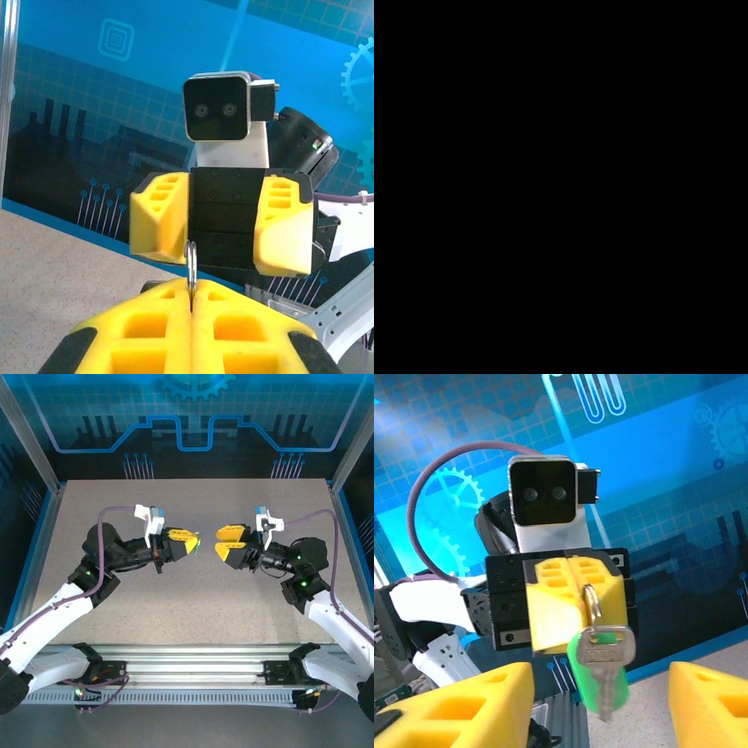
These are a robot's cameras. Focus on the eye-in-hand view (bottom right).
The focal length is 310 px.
The keys at pixel x=606, y=657 lies ahead of the gripper tips, along the gripper axis, by 0.4 inches.
